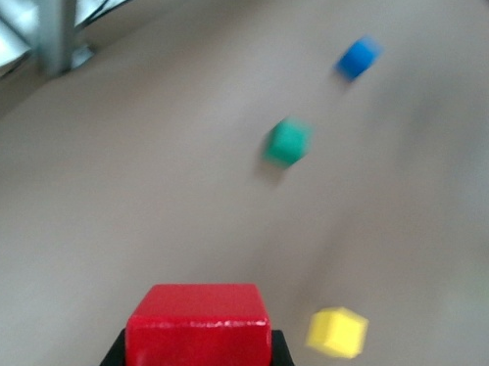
Prompt: To get to the red block near (197, 338) in this view, which way must the blue cube near (363, 54) slide, left or right?
Response: left

Prompt: in the image, relative to the red block near (197, 338), is the yellow cube near (336, 334) left or right?
Response: right

Prompt: On screen, must the blue cube near (363, 54) move down or up to reach the red block near (197, 338)?
Response: down

Prompt: The blue cube near (363, 54) stays where it is. Does the yellow cube near (336, 334) need to move up or down in the image to get there?
Response: up

Prompt: Is the blue cube near (363, 54) wider than 30 mm in width? True or false?
Response: true

Prompt: With respect to the camera, is the blue cube near (363, 54) moved farther or closer when it's brought to the red block near (197, 338)?
Response: closer

Prompt: Is the red block near (197, 338) a place that the yellow cube near (336, 334) reaches by moving closer to the camera or farther from the camera?
Response: closer

